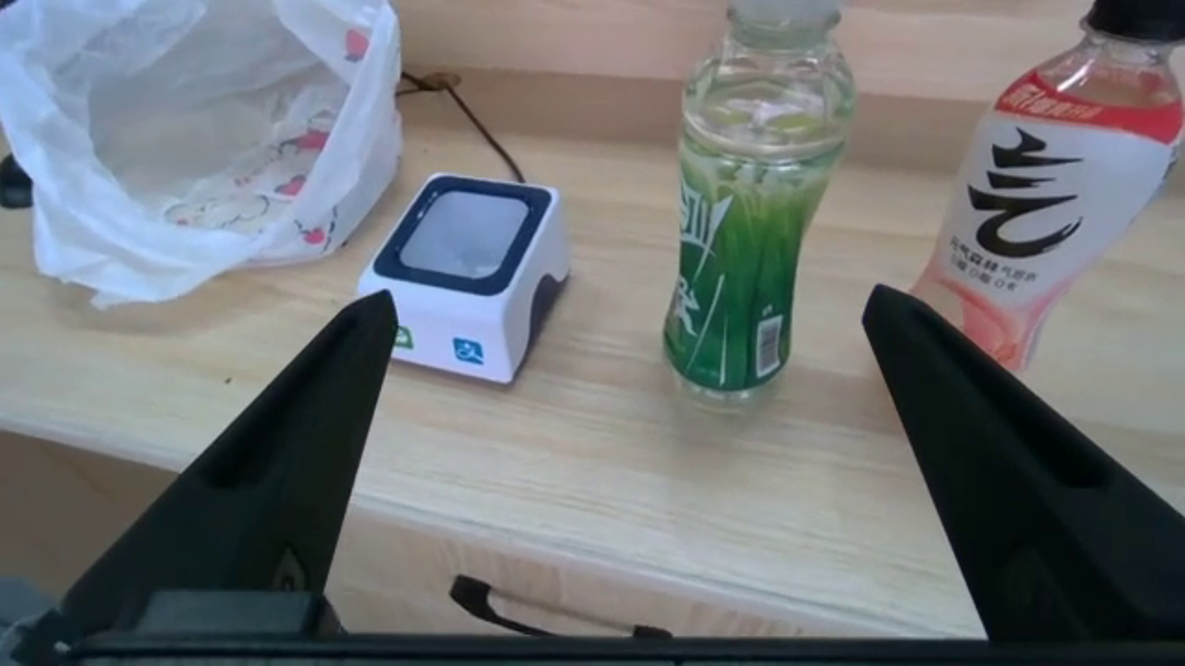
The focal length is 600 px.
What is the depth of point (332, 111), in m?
0.640
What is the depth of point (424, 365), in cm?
40.1
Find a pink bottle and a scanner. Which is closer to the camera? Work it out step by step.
Pink bottle: pixel (1037, 184), depth ≈ 22.7 cm
Scanner: pixel (463, 269), depth ≈ 36.7 cm
Comparison: 22.7 < 36.7
Answer: pink bottle
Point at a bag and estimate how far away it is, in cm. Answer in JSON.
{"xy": [187, 130], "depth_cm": 61.8}
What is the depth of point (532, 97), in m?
0.644
